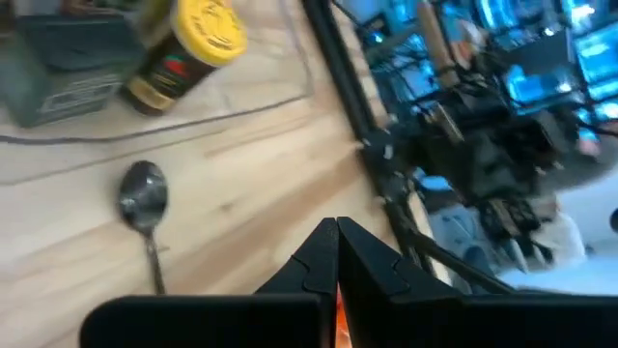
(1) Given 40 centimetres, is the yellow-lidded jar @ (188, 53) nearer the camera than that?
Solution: yes
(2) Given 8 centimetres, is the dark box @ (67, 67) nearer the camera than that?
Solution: no
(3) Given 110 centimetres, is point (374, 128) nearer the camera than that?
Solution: yes
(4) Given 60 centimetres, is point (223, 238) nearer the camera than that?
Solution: yes
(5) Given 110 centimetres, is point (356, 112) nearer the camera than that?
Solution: yes
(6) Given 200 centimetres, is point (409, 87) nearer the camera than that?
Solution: no
